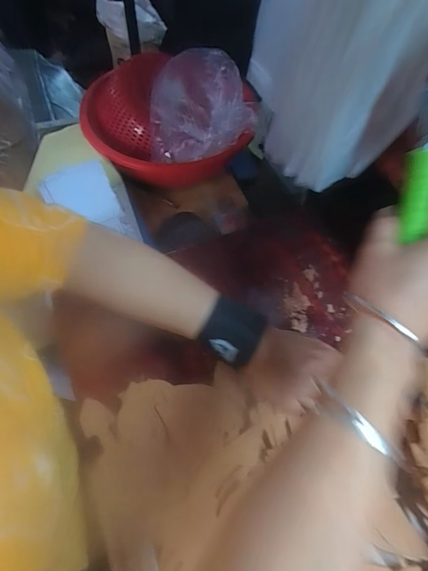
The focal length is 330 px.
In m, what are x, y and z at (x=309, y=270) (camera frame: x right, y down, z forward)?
(0.133, -0.021, 0.456)

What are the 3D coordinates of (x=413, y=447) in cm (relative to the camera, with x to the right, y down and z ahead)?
(19.4, 15.7, 31.7)

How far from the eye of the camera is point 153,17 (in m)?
1.619

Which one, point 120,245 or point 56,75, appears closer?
point 120,245

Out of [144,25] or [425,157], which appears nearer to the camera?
[425,157]

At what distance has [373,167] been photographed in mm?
422

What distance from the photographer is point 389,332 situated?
200mm

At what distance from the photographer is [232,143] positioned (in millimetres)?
698

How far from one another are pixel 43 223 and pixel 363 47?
29.3 cm

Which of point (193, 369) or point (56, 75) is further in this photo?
point (56, 75)

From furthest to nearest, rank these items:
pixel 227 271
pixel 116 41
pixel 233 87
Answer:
pixel 116 41
pixel 233 87
pixel 227 271

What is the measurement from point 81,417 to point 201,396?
4.84 inches

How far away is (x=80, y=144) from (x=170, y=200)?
0.229 meters

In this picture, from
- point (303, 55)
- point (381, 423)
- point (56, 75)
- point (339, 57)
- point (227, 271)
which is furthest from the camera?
point (56, 75)

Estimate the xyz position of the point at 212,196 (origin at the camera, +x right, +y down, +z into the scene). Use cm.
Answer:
(-0.3, -22.2, 81.5)

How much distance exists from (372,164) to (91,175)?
54.2cm

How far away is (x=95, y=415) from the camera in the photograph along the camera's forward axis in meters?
0.334

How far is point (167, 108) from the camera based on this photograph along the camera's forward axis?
2.195 feet

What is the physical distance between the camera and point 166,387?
351mm

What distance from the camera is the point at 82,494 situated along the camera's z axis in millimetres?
294

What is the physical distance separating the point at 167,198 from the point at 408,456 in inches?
27.02

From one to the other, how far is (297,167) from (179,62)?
0.495 meters

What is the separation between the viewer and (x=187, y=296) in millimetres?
313
